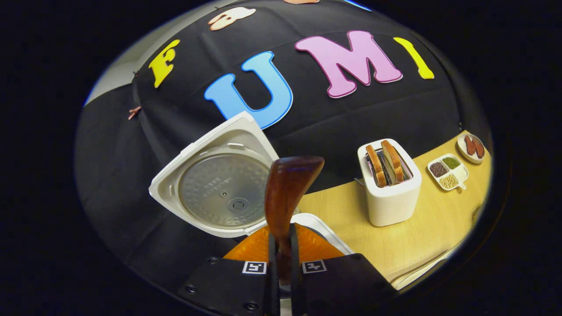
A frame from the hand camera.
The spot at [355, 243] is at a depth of 0.262 m.
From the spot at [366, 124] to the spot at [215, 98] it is 0.595 m.
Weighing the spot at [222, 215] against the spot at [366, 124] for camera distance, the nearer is the spot at [222, 215].
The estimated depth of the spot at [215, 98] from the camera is 0.463 m.
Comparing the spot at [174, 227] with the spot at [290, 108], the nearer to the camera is the spot at [290, 108].
